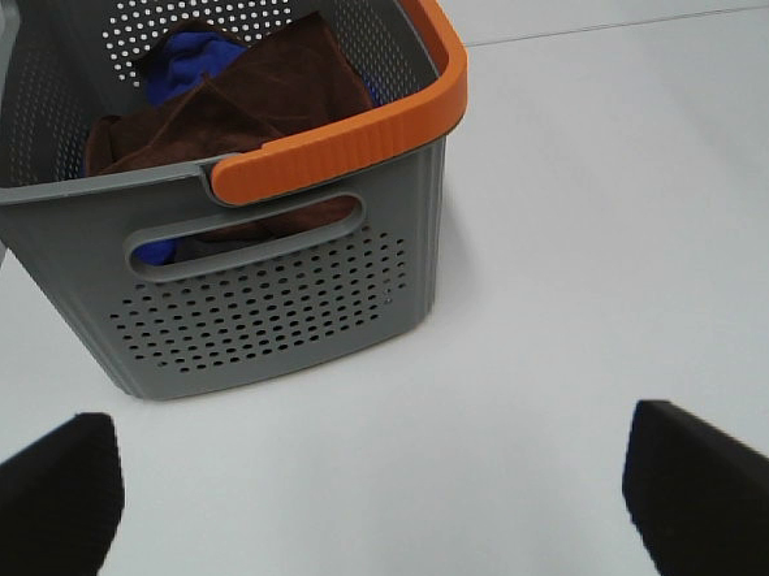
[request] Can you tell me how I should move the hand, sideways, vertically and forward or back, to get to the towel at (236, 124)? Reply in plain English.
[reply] I'd say 0.099 m to the left, 0.010 m up and 0.417 m forward.
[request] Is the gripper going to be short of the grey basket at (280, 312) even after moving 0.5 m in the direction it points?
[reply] nope
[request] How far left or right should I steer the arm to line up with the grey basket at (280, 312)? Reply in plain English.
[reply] 0.049 m to the left, roughly.
